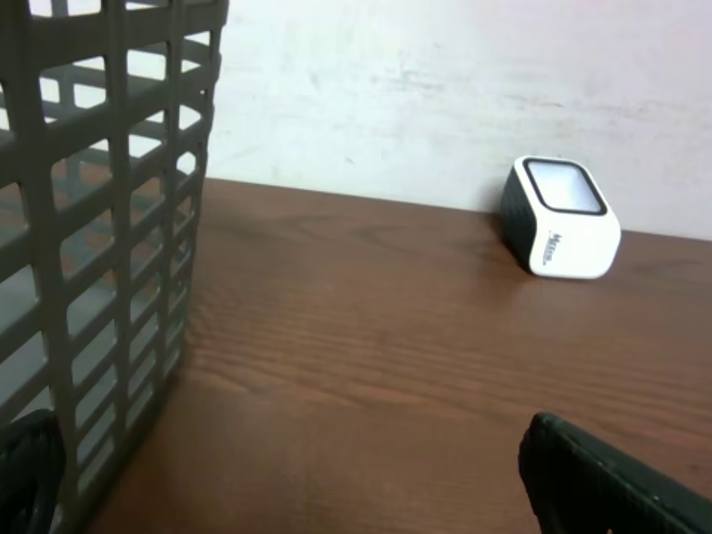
Is the gripper going to be short of the white barcode scanner even after moving 16 cm in the direction it points?

Yes

How far is the white barcode scanner displaced sideways from the gripper fingers (centimetres)?

Right: 25.6 cm

